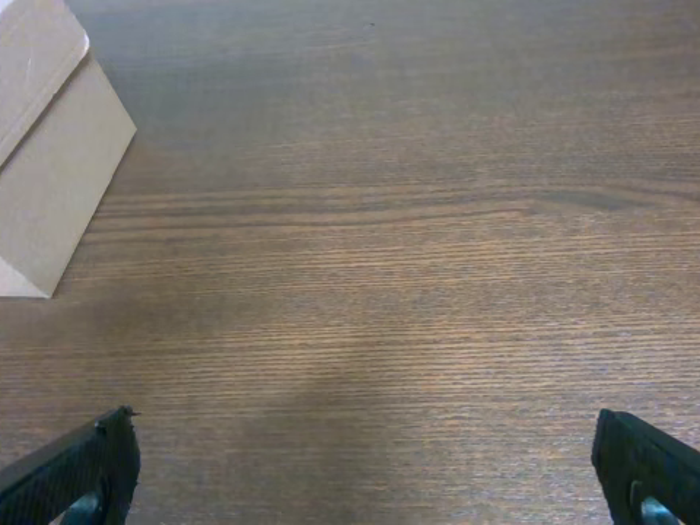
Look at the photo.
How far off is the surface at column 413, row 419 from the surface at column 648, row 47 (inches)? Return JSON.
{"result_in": 12.3}
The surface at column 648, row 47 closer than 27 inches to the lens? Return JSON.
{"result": true}
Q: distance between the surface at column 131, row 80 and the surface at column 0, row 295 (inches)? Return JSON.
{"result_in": 7.5}
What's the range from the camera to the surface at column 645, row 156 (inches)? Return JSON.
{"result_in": 10.4}
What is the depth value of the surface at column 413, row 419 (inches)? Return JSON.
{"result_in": 7.7}
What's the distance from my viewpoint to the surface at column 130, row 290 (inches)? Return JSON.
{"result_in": 9.9}
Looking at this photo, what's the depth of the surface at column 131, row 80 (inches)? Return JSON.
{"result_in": 14.3}
